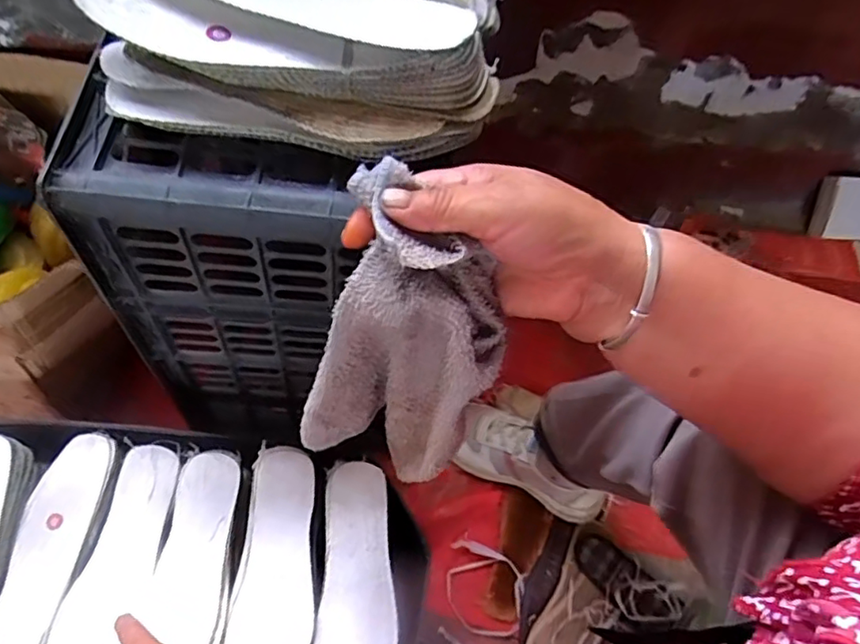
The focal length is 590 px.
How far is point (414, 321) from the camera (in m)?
0.312
